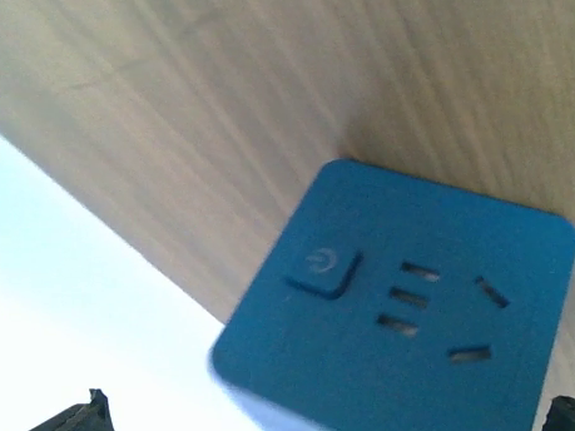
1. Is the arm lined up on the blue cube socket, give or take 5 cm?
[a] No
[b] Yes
[b] Yes
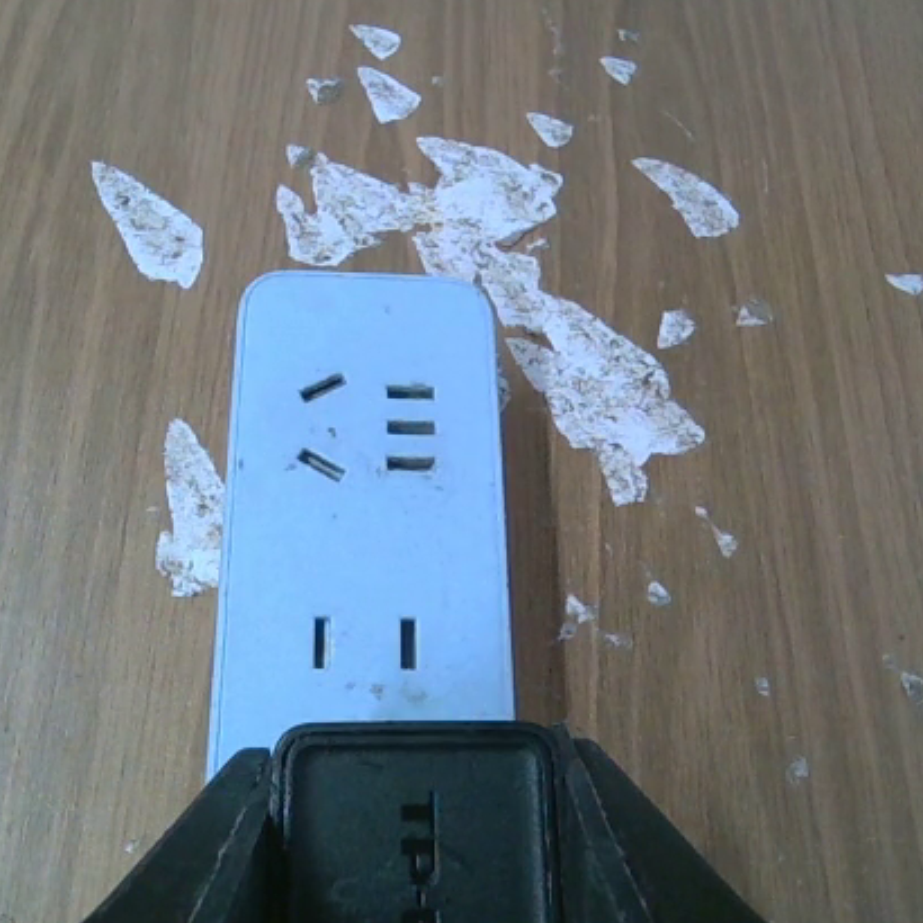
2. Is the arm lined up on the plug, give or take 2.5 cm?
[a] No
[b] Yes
[b] Yes
